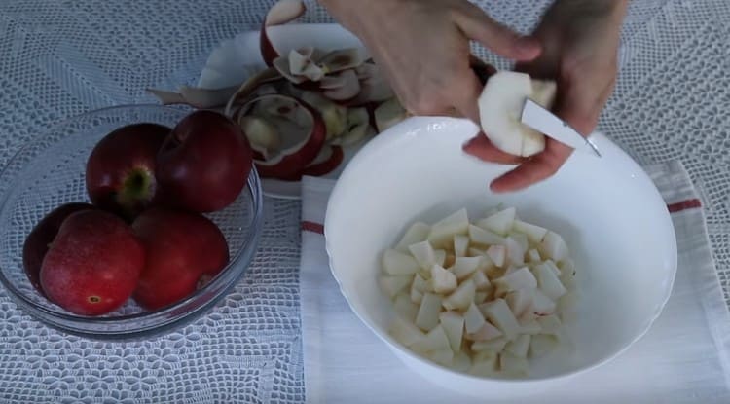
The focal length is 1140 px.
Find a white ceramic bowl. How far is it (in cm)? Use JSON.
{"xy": [561, 202], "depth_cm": 92.9}
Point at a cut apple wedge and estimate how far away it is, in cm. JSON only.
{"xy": [510, 111], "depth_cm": 80.4}
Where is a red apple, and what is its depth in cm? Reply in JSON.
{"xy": [92, 263], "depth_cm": 80.4}
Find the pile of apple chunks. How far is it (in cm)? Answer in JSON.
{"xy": [480, 291], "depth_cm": 86.1}
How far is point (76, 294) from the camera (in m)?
0.81
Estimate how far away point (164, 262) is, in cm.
83.5
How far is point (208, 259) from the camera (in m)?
0.86
